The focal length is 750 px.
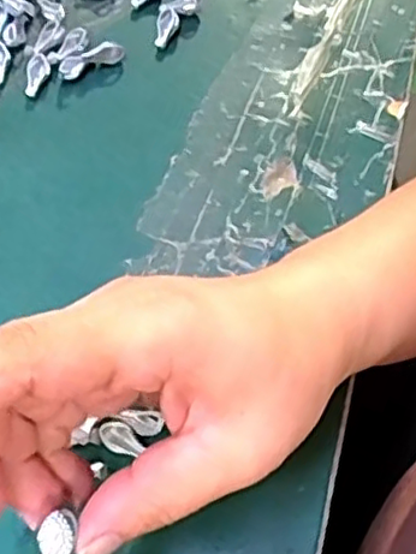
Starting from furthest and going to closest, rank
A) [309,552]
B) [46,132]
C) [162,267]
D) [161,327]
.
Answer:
[46,132]
[162,267]
[309,552]
[161,327]

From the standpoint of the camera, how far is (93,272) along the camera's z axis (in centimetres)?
32.0

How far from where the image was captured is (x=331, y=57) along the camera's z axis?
35.9cm

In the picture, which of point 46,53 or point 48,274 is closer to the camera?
point 48,274

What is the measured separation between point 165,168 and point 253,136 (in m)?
0.043

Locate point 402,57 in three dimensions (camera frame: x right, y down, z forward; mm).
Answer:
(95, -107, 356)

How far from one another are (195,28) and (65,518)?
0.249 meters

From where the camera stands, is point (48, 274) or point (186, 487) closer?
point (186, 487)

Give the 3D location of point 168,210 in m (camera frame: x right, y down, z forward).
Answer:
(-0.017, -0.029, 0.330)

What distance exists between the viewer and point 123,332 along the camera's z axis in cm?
19.5

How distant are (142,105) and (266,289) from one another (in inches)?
6.35

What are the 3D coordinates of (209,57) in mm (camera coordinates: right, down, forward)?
(1, -109, 366)

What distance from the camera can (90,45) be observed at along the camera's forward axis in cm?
37.0

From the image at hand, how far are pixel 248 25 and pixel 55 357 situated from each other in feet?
0.797

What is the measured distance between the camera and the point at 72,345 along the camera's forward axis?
188 mm

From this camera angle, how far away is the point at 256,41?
367 mm

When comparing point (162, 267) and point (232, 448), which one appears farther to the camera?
point (162, 267)

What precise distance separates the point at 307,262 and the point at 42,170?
0.150 m

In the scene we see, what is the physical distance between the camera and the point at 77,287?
31.8 cm

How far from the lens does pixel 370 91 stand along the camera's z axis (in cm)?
34.9

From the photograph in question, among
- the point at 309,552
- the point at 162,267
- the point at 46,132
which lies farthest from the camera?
the point at 46,132

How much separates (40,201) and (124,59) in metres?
0.086

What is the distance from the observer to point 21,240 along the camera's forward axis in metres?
0.329
